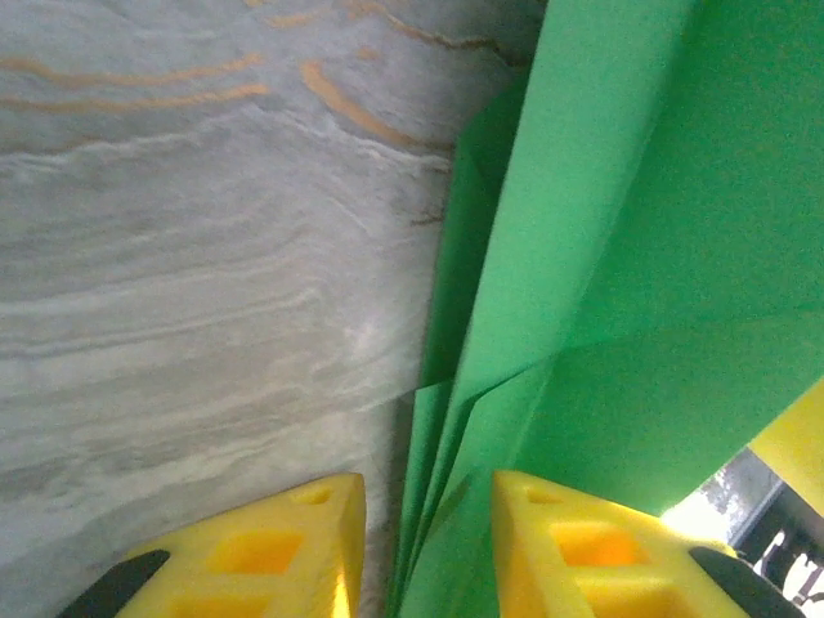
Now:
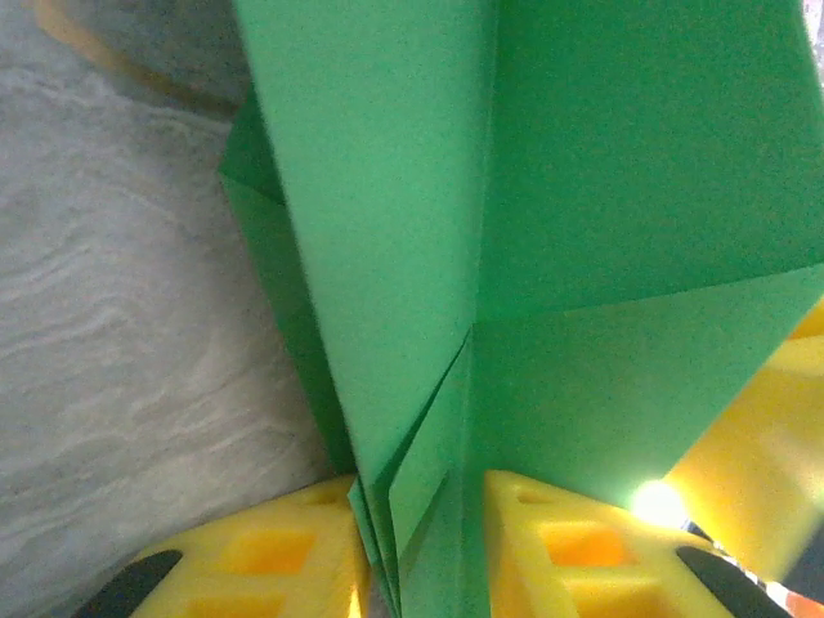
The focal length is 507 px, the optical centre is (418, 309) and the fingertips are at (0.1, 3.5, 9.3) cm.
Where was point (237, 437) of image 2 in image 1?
[376, 403]
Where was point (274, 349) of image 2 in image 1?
[413, 334]
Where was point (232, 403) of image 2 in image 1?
[376, 375]
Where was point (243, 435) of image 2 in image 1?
[380, 403]
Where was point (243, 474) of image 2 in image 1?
[374, 435]
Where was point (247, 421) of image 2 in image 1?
[384, 392]
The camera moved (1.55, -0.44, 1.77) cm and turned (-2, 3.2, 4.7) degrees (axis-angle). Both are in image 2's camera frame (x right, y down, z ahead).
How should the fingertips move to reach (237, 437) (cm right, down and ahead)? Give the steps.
Match in image 1: (376, 403)
Lens distortion: small
With the camera's turn undone = (376, 403) rotated by (2, -3.2, -4.7) degrees = (355, 390)
Disparity in x = 355 − 237 = 118 px
Pixels from centre = 355 − 418 = -63 px
Depth = (focal length × move right − pixels from centre × move ahead) ÷ disparity = (507 × 1.55 − (-63) × 1.77) ÷ 118 = (785.85 − (-111.51)) ÷ 118 = 897.36 ÷ 118 = 7.6 cm
Right of the camera = (x − centre x) × depth ÷ focal length = (237 − 418) × 7.6 ÷ 507 = -2.7 cm
Down from the camera = (y − centre y) × depth ÷ focal length = (437 − 309) × 7.6 ÷ 507 = 1.9 cm
Offset = (right, down, depth) − fingertips = (-2.7, 1.9, 7.6) − (0.1, 3.5, 9.3) = (-2.8, -1.6, -1.7) cm
Between the fingers? no
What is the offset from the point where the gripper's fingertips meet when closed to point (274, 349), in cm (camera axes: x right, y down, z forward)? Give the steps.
Match in image 1: (413, 334)
Lens distortion: small
With the camera's turn undone = (413, 334) rotated by (2, -3.2, -4.7) degrees = (386, 318)
Disparity in x = 386 − 274 = 112 px
Pixels from centre = 386 − 418 = -32 px
Depth = (focal length × move right − pixels from centre × move ahead) ÷ disparity = (507 × 1.55 − (-32) × 1.77) ÷ 112 = (785.85 − (-56.64)) ÷ 112 = 842.49 ÷ 112 = 7.5 cm
Right of the camera = (x − centre x) × depth ÷ focal length = (274 − 418) × 7.5 ÷ 507 = -2.1 cm
Down from the camera = (y − centre y) × depth ÷ focal length = (349 − 309) × 7.5 ÷ 507 = 0.6 cm
Offset = (right, down, depth) − fingertips = (-2.1, 0.6, 7.5) − (0.1, 3.5, 9.3) = (-2.2, -2.9, -1.8) cm
Between the fingers? no
